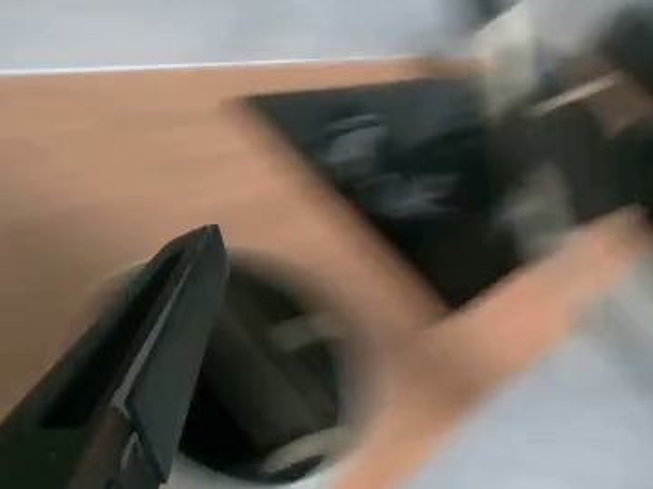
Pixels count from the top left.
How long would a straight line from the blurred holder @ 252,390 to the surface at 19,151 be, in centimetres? It comes to 35.9 centimetres.
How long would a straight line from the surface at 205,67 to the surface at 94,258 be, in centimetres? It comes to 32.5 centimetres.
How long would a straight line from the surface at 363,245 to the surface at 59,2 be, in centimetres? It comes to 34.3 centimetres.
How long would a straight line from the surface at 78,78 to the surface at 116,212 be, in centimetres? It comes to 18.8 centimetres.
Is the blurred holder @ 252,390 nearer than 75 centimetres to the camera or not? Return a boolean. true
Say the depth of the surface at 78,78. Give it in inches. Maybe 24.6 inches.
